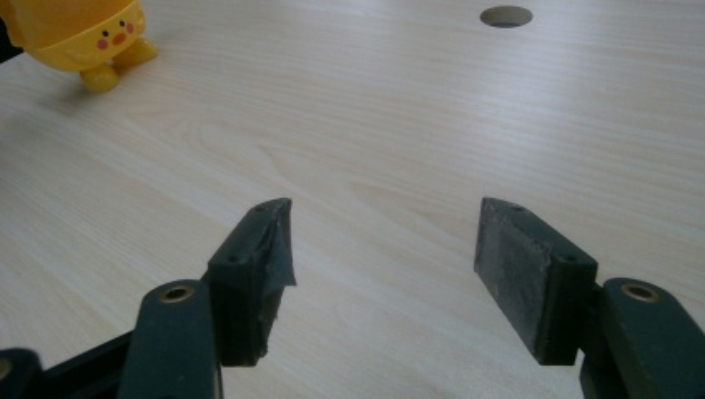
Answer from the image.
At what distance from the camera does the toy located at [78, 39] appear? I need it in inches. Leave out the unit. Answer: 13.2
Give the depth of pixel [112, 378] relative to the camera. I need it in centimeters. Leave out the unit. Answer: 6.2
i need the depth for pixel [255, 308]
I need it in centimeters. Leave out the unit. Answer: 7.1
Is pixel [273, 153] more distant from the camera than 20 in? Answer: no
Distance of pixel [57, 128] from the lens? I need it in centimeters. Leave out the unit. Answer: 34.2
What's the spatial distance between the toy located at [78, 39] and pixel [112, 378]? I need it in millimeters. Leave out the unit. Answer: 390
